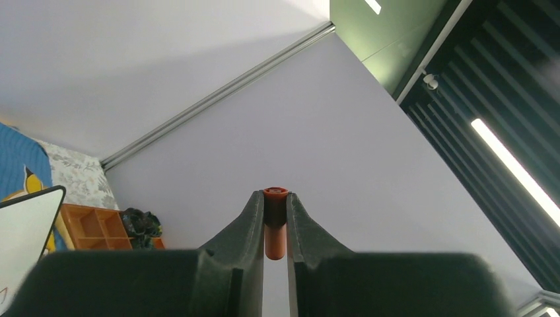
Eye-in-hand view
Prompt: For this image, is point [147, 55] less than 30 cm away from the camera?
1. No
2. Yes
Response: 1

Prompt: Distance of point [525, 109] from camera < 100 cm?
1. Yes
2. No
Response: 2

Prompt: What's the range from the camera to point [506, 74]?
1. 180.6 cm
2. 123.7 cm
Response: 1

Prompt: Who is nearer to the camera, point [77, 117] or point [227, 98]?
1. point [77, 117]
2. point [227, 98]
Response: 1

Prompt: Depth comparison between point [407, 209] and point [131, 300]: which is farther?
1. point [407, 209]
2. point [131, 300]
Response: 1

